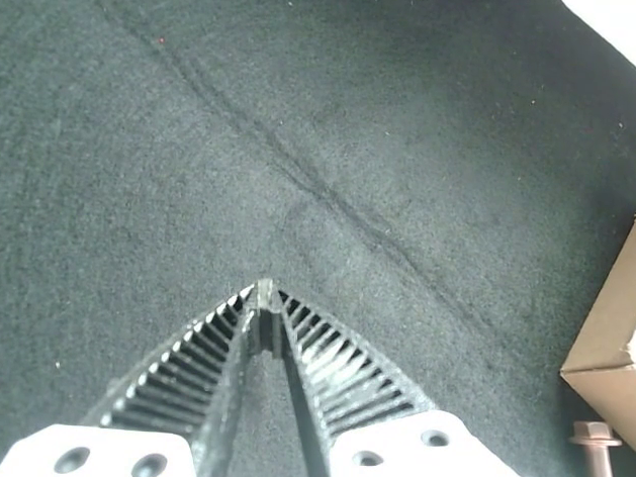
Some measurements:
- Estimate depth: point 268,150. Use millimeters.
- 229 millimeters
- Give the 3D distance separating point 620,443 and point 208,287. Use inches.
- 7.9 inches
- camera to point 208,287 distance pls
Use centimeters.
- 18.9 centimeters
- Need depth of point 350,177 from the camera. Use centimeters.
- 23.9 centimeters
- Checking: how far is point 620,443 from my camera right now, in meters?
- 0.214 meters
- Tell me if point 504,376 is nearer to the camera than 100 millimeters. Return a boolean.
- false
